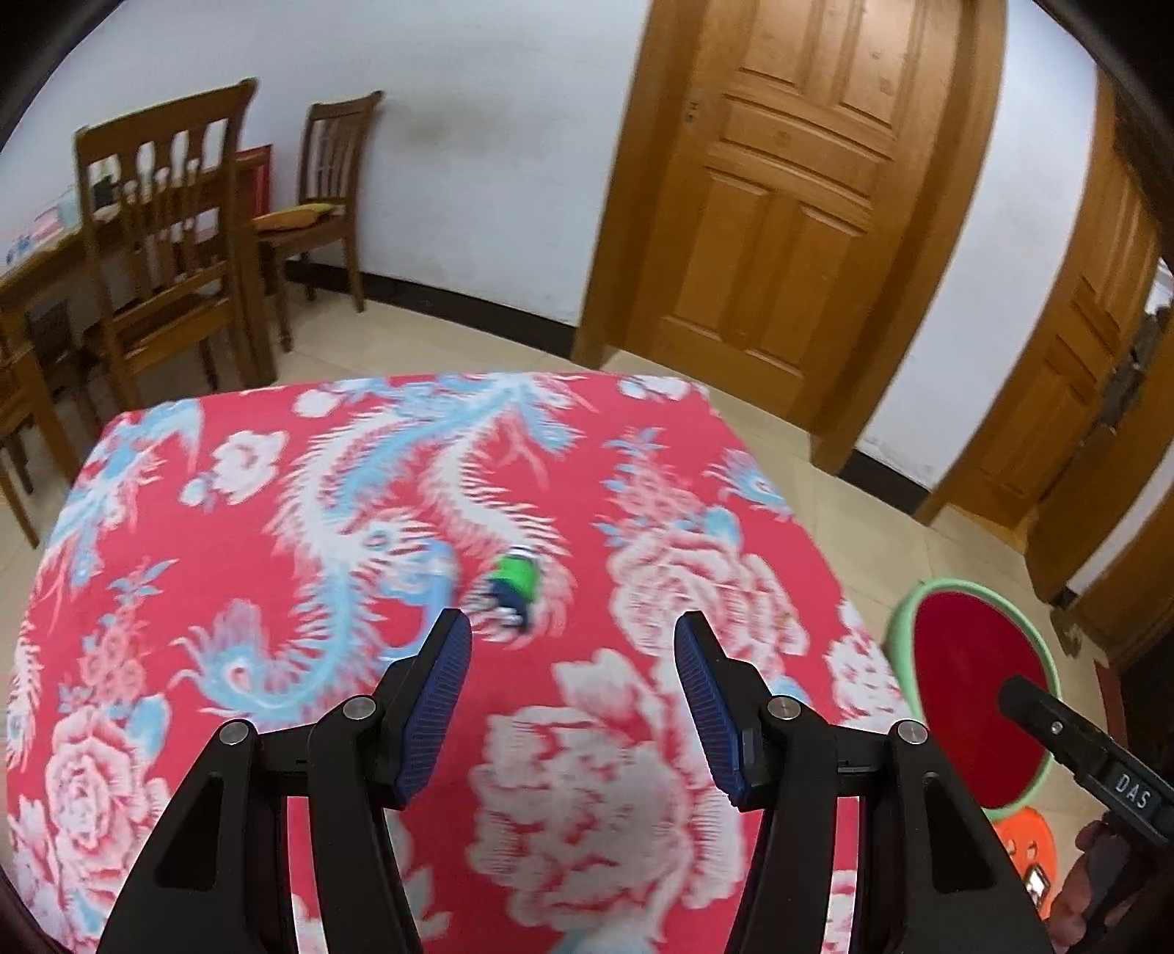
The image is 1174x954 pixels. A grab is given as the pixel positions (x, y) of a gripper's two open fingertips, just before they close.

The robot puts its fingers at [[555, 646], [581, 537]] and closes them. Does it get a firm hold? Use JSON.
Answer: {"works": false, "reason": "misses"}

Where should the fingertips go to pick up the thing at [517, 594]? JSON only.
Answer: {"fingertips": [[472, 585], [555, 606]]}

